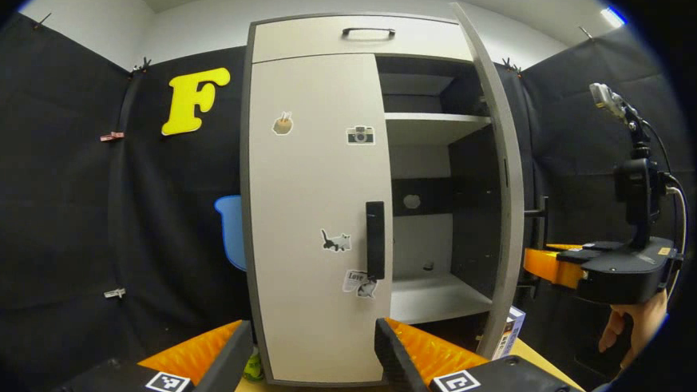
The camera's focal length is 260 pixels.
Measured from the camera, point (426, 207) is 0.751 m away.
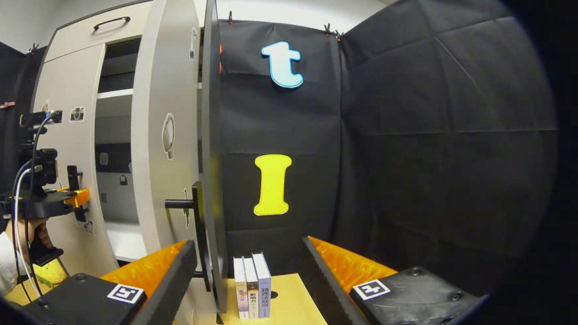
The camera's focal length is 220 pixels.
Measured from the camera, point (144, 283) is 0.071 m away.
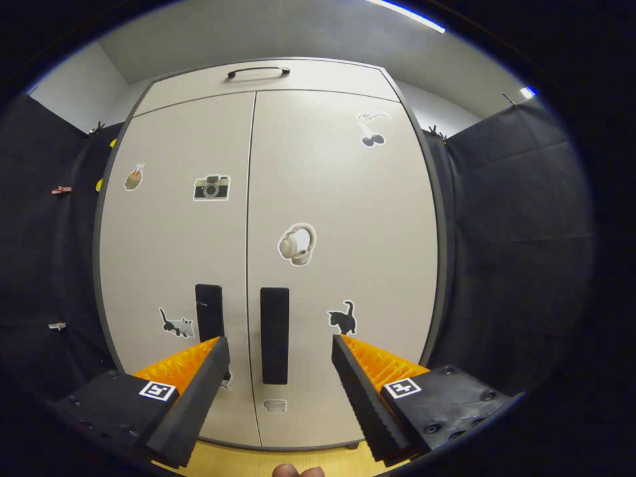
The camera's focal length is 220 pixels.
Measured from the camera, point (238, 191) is 0.239 m away.
